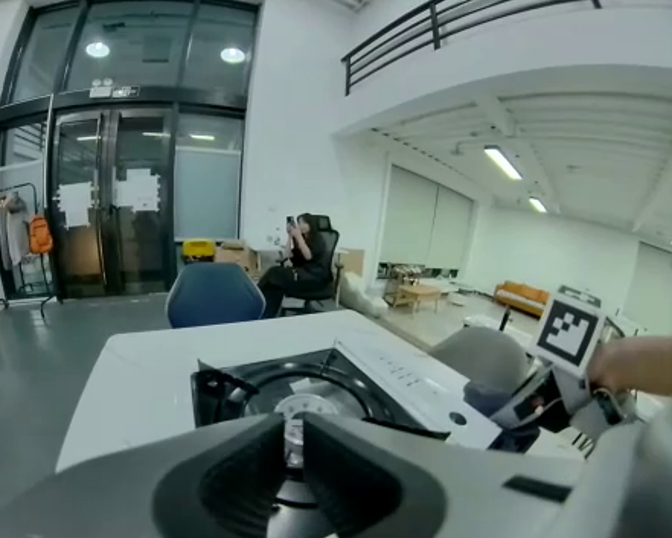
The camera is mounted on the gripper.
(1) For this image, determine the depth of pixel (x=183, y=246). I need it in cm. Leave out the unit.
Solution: 240.7
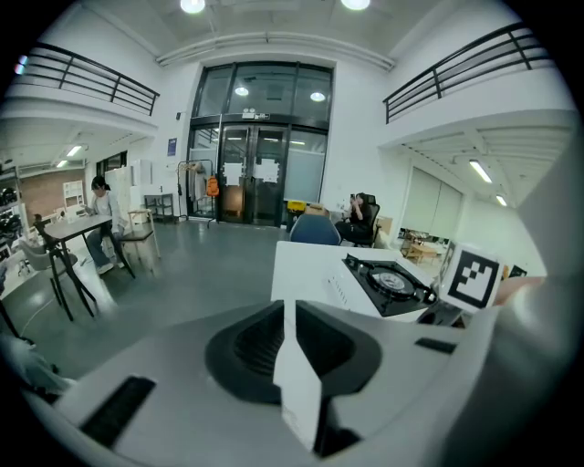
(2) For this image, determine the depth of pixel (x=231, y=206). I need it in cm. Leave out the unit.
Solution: 327.2
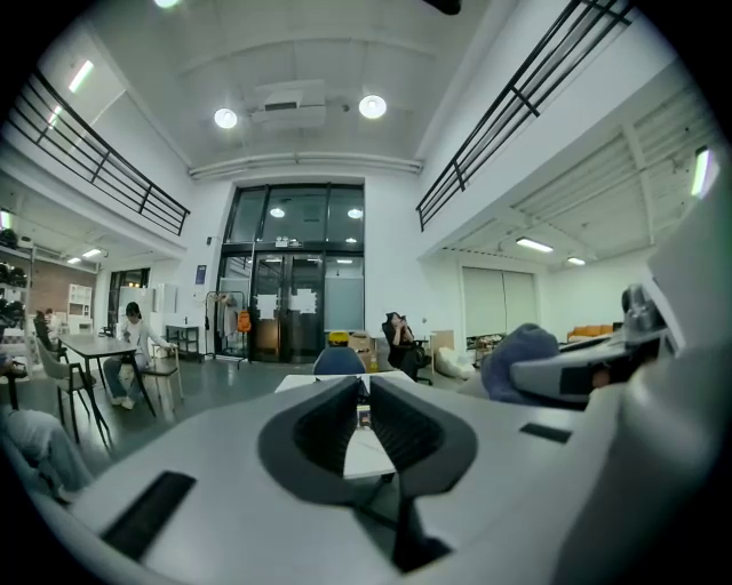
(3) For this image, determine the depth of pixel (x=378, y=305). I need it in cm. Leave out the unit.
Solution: 352.8
